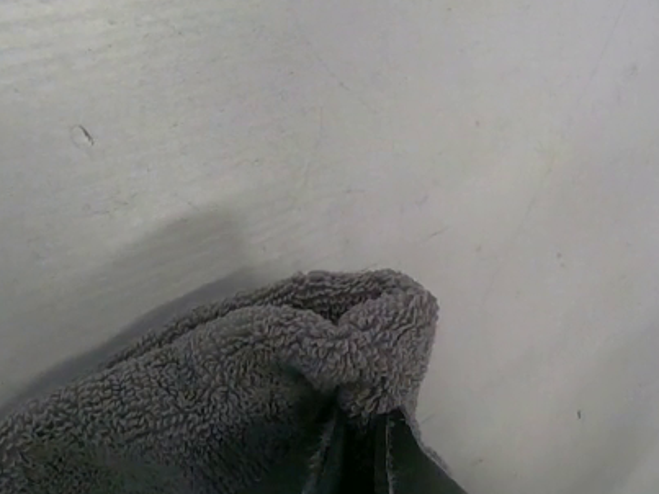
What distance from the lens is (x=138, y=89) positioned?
0.155 meters

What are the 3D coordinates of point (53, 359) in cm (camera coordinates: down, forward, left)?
(2.6, 15.2, 6.3)

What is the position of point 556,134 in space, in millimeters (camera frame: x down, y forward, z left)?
(-42, 232, -84)

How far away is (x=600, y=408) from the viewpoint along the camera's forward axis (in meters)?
0.274

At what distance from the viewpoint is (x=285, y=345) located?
0.128 meters

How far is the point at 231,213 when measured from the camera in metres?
0.170

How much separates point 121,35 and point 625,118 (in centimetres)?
19.5

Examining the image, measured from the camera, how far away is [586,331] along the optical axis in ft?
0.851

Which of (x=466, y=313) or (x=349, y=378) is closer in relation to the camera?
(x=349, y=378)

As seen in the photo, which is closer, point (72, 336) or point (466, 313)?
point (72, 336)

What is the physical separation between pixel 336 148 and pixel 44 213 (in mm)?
77

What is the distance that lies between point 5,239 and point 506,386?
0.174 meters

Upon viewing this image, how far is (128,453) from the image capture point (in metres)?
0.137

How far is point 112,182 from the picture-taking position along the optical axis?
0.507 feet

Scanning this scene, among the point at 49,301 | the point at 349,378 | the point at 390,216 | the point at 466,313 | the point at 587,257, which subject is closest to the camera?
the point at 349,378

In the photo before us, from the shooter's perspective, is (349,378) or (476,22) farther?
(476,22)

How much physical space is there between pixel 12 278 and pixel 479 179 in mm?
141

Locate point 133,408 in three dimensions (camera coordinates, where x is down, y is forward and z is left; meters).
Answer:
(0.034, 0.136, 0.041)

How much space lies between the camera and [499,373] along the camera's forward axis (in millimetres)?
234

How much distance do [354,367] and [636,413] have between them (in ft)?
0.749

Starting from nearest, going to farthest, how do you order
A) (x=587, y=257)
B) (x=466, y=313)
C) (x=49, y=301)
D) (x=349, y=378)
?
1. (x=349, y=378)
2. (x=49, y=301)
3. (x=466, y=313)
4. (x=587, y=257)

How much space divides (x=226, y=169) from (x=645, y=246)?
19.9cm

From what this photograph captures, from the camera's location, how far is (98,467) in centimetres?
13.8
